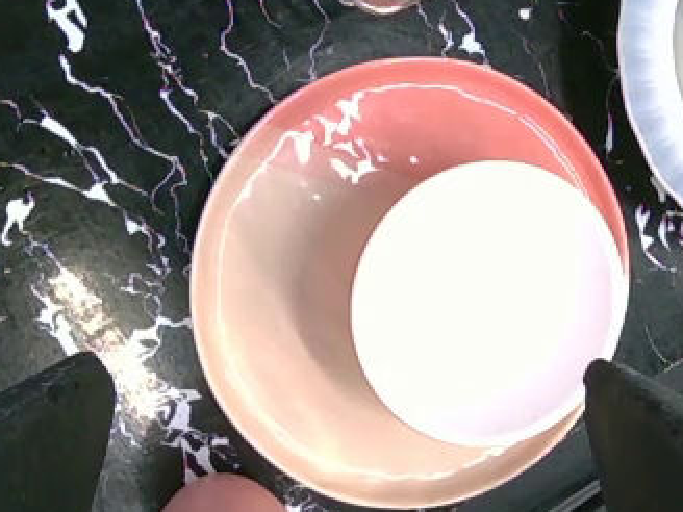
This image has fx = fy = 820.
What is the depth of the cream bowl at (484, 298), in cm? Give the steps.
True span ~ 11.5 cm
Edge pixels: (406, 421), (565, 182)
Span in pixels = sqrt((565 - 406)**2 + (421 - 182)**2) = 287 px
Depth = focal length * true span / span in pixels = 820 * 11.5 / 287 = 32.9 cm
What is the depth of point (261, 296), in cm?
36.3
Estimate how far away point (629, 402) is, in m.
0.126
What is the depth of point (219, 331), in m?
0.359
